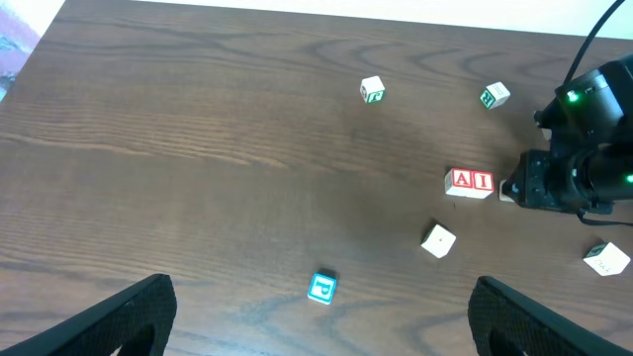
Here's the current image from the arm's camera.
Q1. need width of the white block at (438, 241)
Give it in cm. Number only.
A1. 3.4

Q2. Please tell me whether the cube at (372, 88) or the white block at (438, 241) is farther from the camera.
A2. cube

